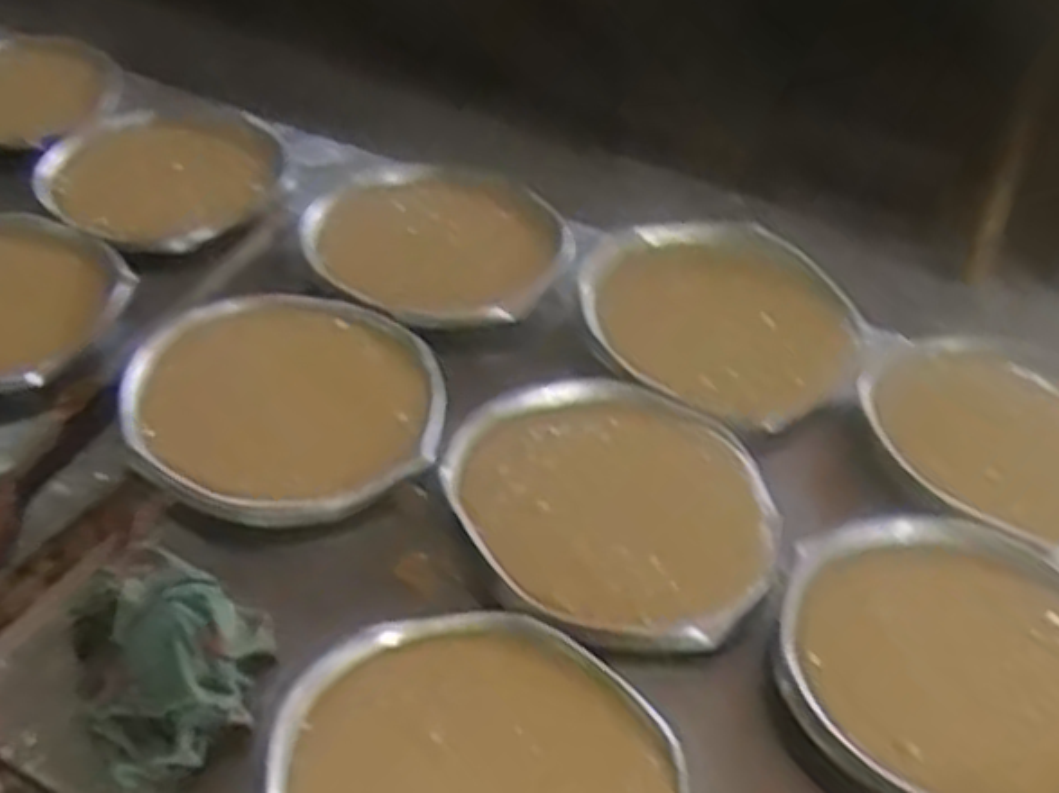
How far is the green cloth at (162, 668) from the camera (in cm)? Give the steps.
Edge pixels: (156, 545), (156, 792)
True size ≈ 12.6 cm
Size in pixels = 792 − 545 = 247 px
Focal length ≈ 1180 px
Depth = focal length × true size ÷ size in pixels = 1180 × 12.6 ÷ 247 = 60.2 cm
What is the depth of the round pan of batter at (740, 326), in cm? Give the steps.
Edge pixels: (587, 254), (854, 387)
True size ≈ 21.5 cm
Size in pixels = √((854 − 587)² + (387 − 254)²) = 298 px
Depth = focal length × true size ÷ size in pixels = 1180 × 21.5 ÷ 298 = 85.1 cm
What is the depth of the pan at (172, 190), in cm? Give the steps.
Edge pixels: (31, 181), (279, 181)
True size ≈ 20.3 cm
Size in pixels = 279 − 31 = 248 px
Depth = focal length × true size ÷ size in pixels = 1180 × 20.3 ÷ 248 = 96.6 cm
